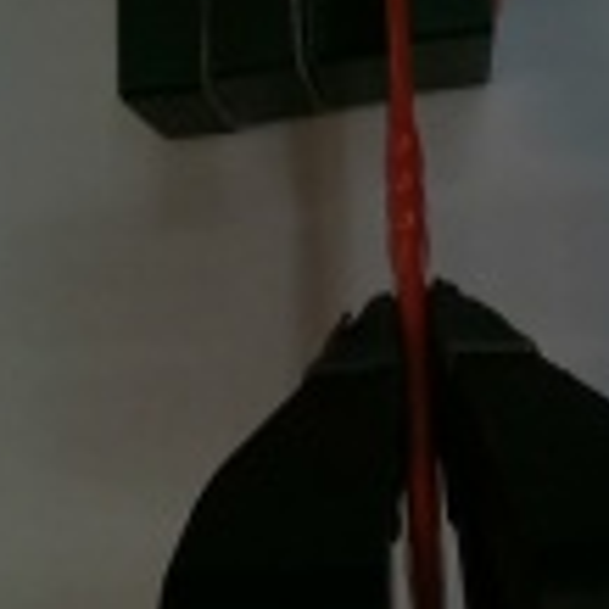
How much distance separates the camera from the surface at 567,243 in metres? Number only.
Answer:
0.224
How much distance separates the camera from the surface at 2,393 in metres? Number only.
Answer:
0.251
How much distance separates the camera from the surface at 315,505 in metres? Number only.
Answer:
0.084
